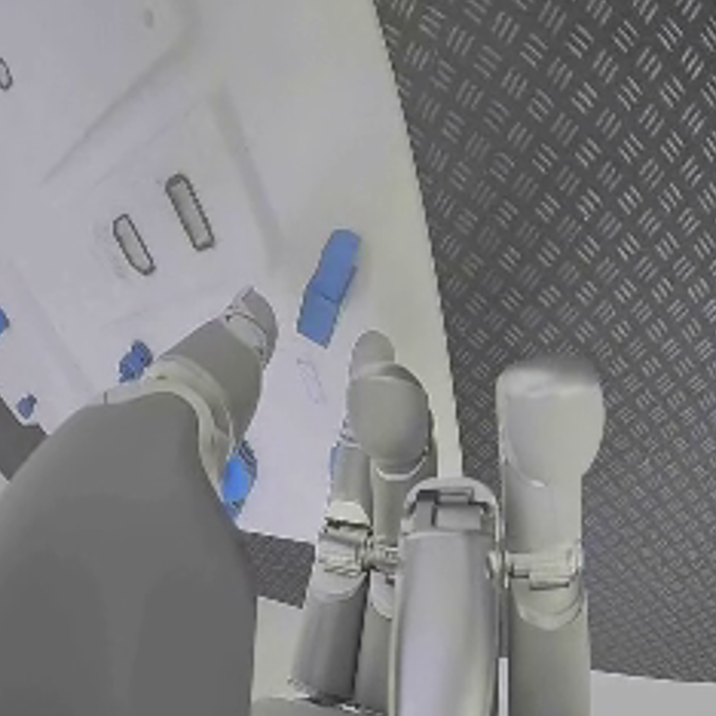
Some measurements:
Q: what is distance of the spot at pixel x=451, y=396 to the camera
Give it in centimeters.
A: Somewhere near 17 centimeters.
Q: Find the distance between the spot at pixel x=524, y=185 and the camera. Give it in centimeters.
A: Looks like 12 centimeters.
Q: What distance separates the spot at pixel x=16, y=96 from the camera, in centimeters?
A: Roughly 13 centimeters.
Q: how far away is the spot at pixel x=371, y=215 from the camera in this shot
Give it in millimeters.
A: It's roughly 135 millimeters from the lens.
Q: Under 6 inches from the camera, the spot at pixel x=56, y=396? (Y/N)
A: N
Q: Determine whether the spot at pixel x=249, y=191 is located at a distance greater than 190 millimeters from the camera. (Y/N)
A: N
